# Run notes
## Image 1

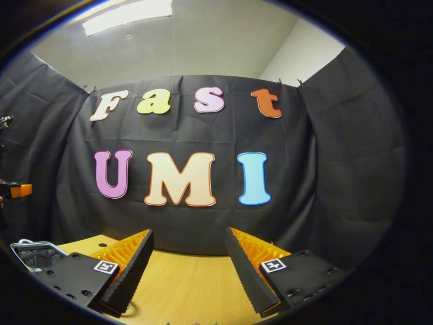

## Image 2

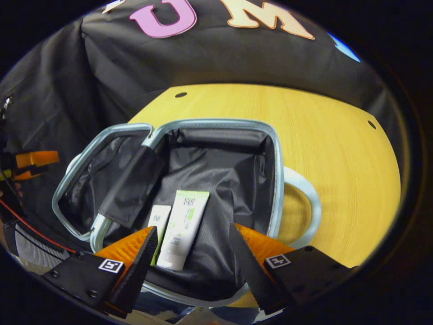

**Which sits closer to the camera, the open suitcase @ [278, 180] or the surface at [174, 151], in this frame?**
the open suitcase @ [278, 180]

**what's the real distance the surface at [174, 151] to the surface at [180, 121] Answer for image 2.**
7.9 centimetres

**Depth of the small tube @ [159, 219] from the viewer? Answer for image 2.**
19.5 centimetres

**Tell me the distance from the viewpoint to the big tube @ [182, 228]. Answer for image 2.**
18.5 centimetres

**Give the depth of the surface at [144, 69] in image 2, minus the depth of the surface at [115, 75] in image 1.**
-104.0 centimetres

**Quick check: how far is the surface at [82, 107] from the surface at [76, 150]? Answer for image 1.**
47.8 centimetres

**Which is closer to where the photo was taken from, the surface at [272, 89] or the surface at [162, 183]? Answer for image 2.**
the surface at [162, 183]

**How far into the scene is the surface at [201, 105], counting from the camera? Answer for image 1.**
81.3 centimetres

